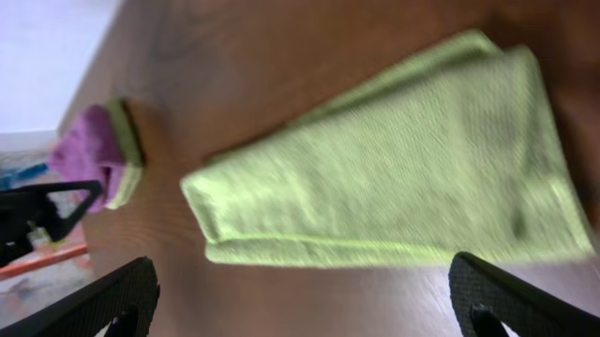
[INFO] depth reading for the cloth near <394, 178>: 17 cm
